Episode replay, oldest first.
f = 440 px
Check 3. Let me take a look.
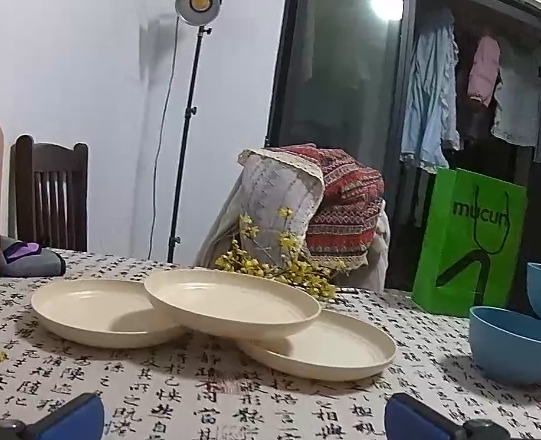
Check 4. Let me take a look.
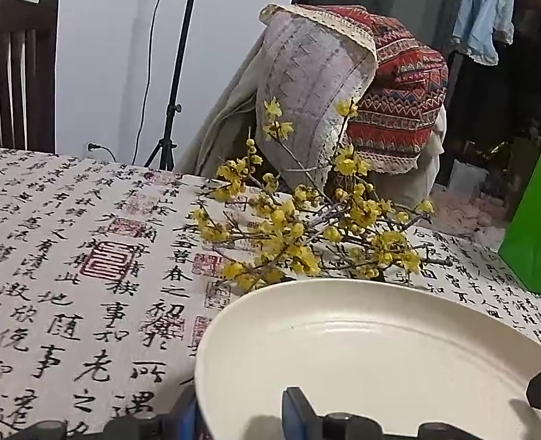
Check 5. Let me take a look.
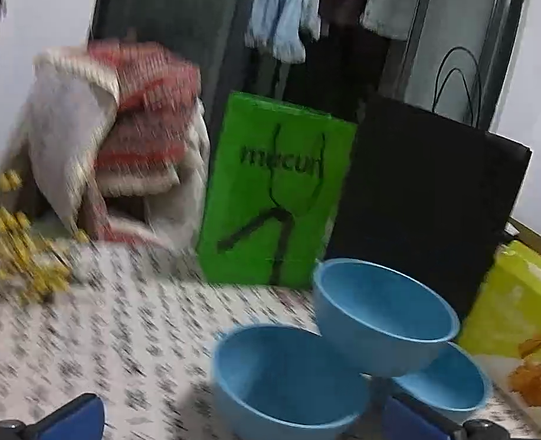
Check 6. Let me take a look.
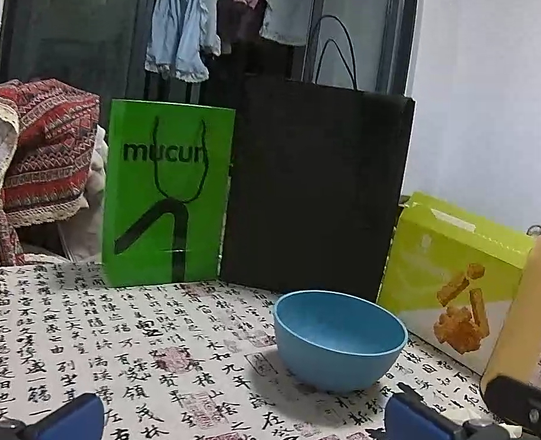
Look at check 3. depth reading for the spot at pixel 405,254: 3.49 m
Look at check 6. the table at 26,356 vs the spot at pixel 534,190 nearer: The table at 26,356
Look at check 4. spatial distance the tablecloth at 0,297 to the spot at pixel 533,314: 0.52 m
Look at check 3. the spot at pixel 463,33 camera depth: 2.79 m
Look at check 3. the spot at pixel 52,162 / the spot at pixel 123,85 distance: 0.72 m
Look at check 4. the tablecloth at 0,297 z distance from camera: 0.26 m
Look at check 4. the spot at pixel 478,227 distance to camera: 3.05 m
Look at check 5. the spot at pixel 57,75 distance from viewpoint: 1.02 m
